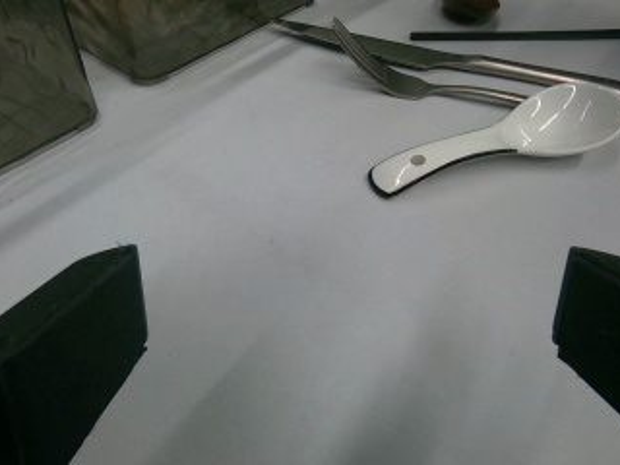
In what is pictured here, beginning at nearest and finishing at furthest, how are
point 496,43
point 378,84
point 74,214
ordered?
1. point 74,214
2. point 378,84
3. point 496,43

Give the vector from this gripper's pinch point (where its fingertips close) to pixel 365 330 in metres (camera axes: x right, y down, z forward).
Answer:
(0.007, 0.025, 0.023)

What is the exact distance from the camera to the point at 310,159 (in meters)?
0.184

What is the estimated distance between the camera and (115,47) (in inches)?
7.76

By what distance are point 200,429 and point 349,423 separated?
0.041 meters

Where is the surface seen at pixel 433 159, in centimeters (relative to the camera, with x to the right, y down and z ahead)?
(5.1, -3.0, 17.4)

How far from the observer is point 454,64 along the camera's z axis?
0.243 m

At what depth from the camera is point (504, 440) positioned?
11.8cm

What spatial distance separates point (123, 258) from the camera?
76mm

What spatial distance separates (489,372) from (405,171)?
83mm

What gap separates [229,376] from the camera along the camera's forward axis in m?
0.122

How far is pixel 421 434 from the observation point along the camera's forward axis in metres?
0.117

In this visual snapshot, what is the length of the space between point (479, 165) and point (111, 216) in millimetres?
159

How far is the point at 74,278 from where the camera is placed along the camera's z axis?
72 mm

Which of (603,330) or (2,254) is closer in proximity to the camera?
(603,330)

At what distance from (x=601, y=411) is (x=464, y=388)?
4.3 centimetres

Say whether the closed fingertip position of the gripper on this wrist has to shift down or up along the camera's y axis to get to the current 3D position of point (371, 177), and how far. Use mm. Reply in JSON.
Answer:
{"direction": "up", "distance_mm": 30}

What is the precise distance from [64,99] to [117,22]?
0.045 metres

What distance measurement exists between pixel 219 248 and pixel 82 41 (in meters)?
0.146

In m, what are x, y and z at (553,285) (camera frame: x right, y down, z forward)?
(0.090, 0.020, 0.155)

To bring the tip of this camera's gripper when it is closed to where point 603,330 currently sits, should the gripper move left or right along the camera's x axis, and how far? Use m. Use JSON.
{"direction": "right", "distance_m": 0.038}

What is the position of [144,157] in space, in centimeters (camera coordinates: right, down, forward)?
(-6.9, -3.1, 17.4)

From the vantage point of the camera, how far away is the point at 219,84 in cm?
21.2

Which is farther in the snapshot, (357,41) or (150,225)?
(357,41)

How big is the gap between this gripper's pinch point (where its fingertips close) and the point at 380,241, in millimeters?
50

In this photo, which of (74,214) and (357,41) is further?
(357,41)

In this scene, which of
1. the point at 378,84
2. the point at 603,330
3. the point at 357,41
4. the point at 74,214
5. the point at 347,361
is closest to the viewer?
the point at 603,330
